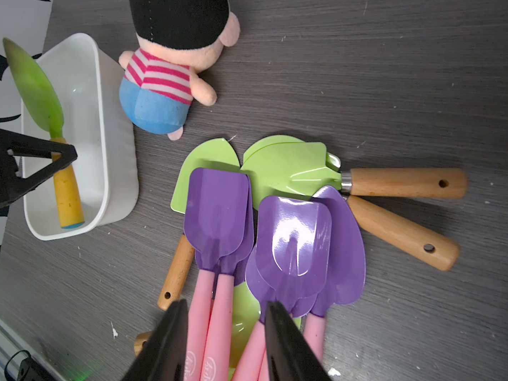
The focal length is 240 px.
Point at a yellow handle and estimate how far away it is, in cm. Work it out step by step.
Position in the image: (69, 208)
Edge pixels: (62, 170), (73, 227)
Size in the image = sqrt((73 - 62)^2 + (227 - 170)^2) = 58 px
True size: about 6.3 cm
Distance from the camera = focal length * true size / size in the image = 240 * 6.3 / 58 = 26.1 cm
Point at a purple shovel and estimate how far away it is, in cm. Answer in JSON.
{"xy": [215, 220], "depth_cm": 26.4}
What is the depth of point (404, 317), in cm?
20.6
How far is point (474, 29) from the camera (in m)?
0.205
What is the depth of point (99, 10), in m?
0.415
